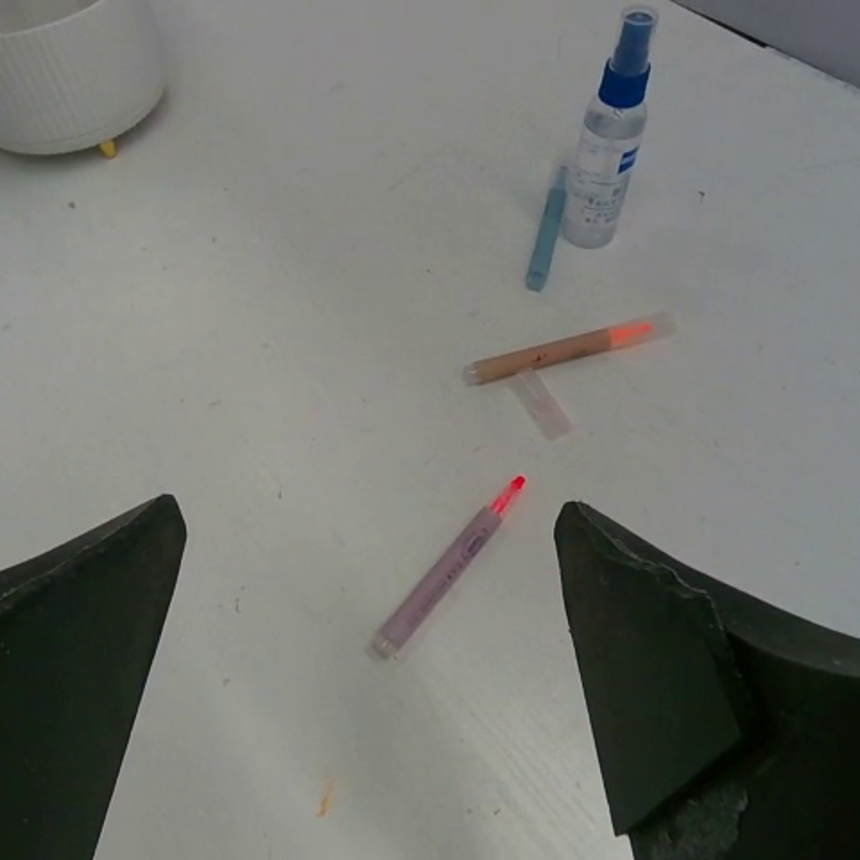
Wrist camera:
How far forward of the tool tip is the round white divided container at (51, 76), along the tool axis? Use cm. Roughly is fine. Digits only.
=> 35
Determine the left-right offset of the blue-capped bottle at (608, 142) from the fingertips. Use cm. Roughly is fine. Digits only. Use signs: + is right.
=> 11
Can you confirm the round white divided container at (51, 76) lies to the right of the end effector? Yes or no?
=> no
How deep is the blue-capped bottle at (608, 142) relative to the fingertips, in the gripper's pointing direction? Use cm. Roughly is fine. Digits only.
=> 27
